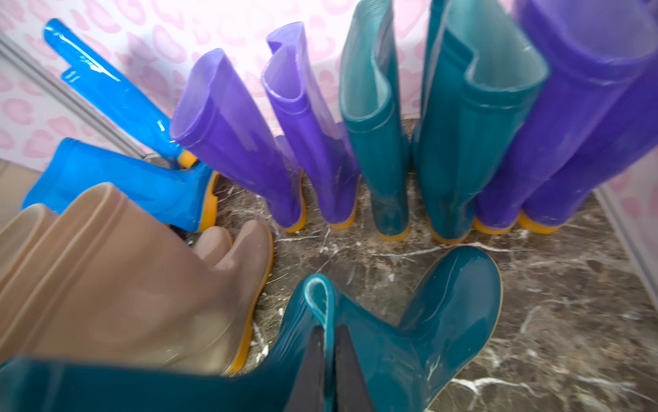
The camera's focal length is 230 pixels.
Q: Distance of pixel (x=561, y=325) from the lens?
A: Somewhere near 283mm.
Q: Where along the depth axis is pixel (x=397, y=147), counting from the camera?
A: Approximately 205mm.
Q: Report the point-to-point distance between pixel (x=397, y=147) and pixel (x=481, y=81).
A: 73mm
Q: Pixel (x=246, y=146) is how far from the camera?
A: The camera is 290mm from pixel (x=246, y=146).
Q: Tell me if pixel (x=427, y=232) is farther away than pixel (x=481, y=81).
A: Yes.
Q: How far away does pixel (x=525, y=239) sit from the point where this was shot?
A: It's about 340mm away.
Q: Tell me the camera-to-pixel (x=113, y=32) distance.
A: 504mm or so.
